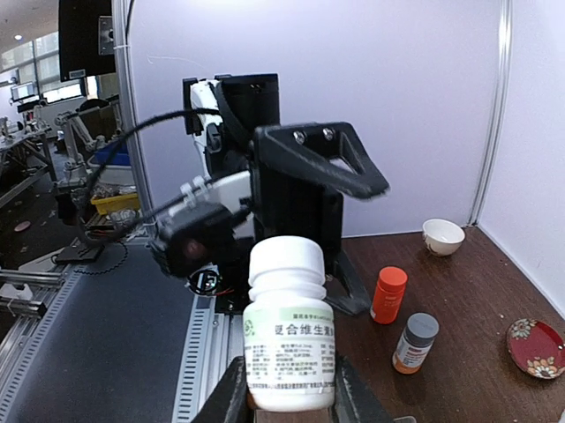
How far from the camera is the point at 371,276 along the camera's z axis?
0.662 metres

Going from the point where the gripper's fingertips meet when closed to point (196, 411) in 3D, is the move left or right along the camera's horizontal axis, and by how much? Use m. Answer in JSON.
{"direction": "left", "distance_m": 0.140}

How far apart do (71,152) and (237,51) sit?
3.090ft

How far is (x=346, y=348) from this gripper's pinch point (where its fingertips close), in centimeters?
45.4

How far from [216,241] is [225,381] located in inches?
4.71

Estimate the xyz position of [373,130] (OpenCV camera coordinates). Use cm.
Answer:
(22.6, -20.4, 73.8)

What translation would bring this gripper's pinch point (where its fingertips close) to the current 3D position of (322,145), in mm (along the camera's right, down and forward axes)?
(21, -94, 91)

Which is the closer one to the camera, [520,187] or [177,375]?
[177,375]

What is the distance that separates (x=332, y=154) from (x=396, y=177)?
26.80 inches

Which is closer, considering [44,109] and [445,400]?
[445,400]

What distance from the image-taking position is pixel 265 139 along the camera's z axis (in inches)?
6.75

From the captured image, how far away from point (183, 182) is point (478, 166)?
887 mm

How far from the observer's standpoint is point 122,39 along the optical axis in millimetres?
552

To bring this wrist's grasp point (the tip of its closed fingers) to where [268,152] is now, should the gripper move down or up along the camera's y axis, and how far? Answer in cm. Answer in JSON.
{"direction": "up", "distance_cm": 8.7}

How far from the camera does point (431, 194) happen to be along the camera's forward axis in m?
0.840

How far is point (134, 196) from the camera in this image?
2.872ft

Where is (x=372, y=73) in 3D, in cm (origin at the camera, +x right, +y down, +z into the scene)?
(21.0, -33.4, 66.6)

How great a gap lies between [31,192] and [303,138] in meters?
4.575

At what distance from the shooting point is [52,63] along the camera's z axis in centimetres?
321.5

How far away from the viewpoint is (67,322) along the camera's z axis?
1.646 ft

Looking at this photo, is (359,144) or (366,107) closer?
(359,144)

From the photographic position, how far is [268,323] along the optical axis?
0.078m

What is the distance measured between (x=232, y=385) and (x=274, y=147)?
0.419 feet

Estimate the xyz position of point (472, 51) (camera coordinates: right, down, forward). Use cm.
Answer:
(51.9, -44.0, 64.2)

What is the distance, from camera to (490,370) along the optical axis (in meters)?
0.401

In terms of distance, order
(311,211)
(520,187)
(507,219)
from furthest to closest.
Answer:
(507,219)
(520,187)
(311,211)

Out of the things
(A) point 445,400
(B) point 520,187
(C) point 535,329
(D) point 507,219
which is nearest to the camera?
(A) point 445,400
